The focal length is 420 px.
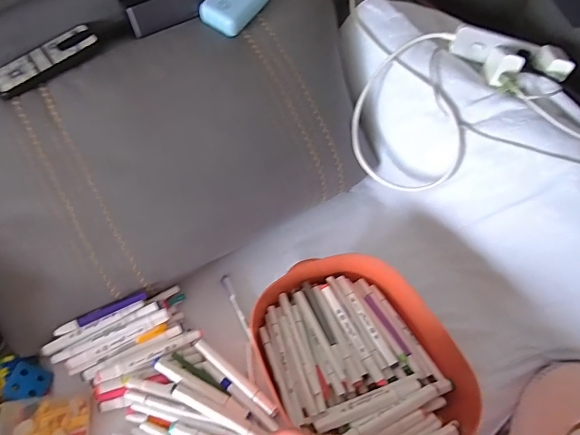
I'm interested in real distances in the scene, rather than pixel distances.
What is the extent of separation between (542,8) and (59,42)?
0.742 meters

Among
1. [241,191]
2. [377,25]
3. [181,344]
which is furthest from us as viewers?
[377,25]

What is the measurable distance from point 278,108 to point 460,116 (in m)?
0.277

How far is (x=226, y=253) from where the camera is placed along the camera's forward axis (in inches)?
26.38

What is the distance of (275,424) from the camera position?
1.768 ft

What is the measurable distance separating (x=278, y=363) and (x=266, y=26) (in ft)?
1.720

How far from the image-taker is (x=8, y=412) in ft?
1.726

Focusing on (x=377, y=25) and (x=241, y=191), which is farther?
(x=377, y=25)

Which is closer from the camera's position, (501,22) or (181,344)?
(181,344)

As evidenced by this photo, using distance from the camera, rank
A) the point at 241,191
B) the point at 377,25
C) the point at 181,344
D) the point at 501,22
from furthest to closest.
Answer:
the point at 501,22
the point at 377,25
the point at 241,191
the point at 181,344

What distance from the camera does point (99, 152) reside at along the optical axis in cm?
57.7

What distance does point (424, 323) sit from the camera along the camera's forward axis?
0.565 m

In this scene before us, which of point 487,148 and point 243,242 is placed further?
point 243,242

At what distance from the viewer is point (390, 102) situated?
721 mm

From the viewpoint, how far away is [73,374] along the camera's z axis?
54.9cm

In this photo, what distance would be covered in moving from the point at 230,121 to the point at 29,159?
0.291 m

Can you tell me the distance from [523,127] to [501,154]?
4.7cm

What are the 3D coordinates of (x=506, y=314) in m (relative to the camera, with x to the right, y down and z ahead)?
(0.309, 0.139, 0.617)

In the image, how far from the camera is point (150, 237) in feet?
1.988

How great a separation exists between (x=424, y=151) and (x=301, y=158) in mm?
202

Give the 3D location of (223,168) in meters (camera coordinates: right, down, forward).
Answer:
(-0.107, -0.077, 0.655)

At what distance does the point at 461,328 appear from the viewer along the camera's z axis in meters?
0.641

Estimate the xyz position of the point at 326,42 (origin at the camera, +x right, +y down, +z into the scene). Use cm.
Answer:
(6.3, -30.7, 73.7)
